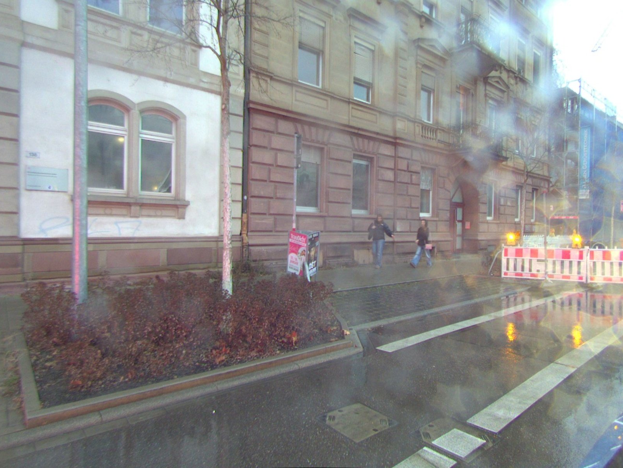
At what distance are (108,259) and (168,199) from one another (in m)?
1.74

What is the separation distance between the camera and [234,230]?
9882 mm

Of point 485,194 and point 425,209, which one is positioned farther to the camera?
point 485,194

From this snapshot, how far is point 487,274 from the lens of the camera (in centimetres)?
1165

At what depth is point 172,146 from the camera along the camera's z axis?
9.14 m

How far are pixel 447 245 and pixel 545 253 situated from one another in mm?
4877

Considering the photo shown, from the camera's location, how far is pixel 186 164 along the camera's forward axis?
9150 millimetres

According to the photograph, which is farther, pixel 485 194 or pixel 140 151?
pixel 485 194

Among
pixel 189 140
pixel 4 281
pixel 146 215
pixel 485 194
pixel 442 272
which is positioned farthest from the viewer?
pixel 485 194

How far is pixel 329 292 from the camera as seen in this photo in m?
8.33

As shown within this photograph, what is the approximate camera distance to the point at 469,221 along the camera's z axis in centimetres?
1810

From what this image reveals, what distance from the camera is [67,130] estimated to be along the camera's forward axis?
764cm

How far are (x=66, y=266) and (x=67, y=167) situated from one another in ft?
6.14

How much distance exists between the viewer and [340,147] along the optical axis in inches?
474

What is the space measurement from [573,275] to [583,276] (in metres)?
0.25

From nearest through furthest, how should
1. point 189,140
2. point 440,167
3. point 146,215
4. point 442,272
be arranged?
point 146,215 → point 189,140 → point 442,272 → point 440,167

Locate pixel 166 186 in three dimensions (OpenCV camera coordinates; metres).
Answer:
(-3.37, -1.07, 9.07)

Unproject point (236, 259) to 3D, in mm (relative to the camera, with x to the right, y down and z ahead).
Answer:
(-1893, 637, 9867)

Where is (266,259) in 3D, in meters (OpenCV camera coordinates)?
(-1.21, 0.65, 10.43)

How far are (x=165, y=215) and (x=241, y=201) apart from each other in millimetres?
1949

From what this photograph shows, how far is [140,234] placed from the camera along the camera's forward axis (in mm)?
8561

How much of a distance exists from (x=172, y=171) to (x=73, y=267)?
2.86 meters
